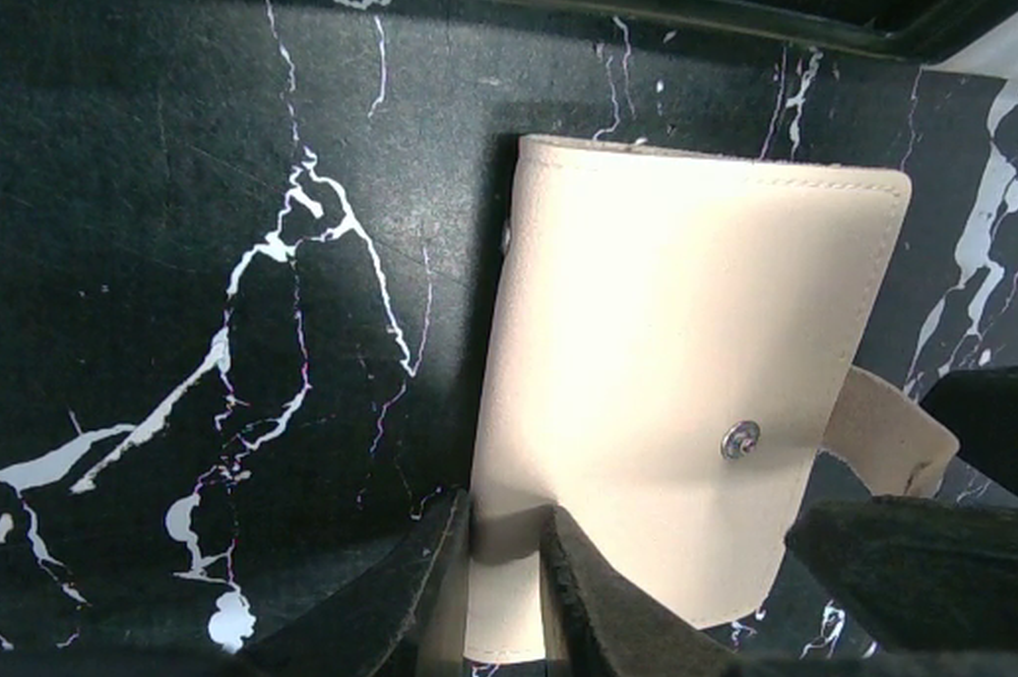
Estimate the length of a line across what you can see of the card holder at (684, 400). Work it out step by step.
Actual size ≈ 9.2 cm
Edges: (483, 395), (955, 442)
Size in the image = √((955 - 483)² + (442 - 395)²) = 474 px
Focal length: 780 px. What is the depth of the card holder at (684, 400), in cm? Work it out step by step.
Distance from the camera = focal length × actual size / size in the image = 780 × 9.2 / 474 = 15.1 cm
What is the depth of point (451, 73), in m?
0.12
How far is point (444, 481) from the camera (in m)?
0.15
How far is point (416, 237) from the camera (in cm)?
12.5
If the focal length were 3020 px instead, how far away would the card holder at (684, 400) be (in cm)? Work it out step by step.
Distance from the camera = focal length × actual size / size in the image = 3020 × 9.2 / 474 = 58.6 cm
